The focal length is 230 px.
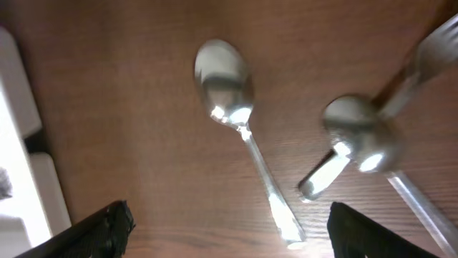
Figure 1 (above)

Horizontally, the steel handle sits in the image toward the right.
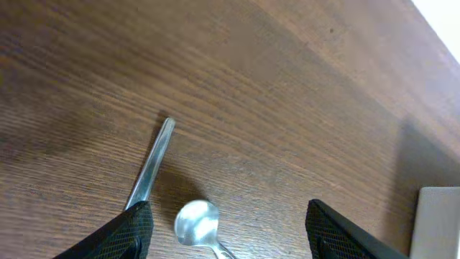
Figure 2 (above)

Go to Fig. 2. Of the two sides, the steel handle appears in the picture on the left.
